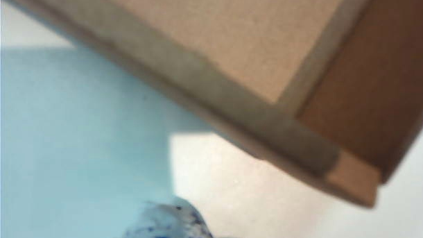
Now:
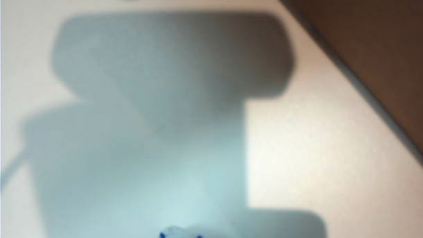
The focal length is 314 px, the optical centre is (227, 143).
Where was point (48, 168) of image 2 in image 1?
out of view
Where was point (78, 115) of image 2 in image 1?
out of view
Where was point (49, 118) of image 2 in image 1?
out of view
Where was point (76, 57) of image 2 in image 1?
out of view
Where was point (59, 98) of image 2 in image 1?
out of view
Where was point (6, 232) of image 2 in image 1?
out of view
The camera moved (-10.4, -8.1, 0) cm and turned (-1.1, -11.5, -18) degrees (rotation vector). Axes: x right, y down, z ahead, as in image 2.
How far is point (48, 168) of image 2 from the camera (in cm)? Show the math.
Same point in image 1: out of view, so can't triangulate
Depth ≈ 12.1 cm
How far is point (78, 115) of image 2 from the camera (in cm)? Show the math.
Same point in image 1: out of view, so can't triangulate
Depth ≈ 11.8 cm
